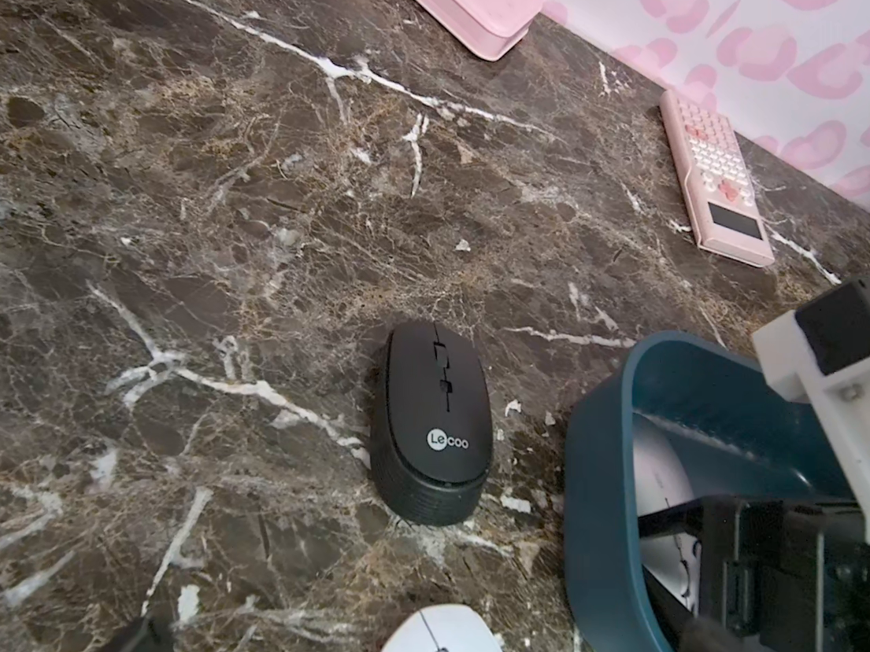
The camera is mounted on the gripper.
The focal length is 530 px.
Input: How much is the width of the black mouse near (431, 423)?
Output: A gripper closing on the black mouse near (431, 423) needs an opening of about 5.6 centimetres.
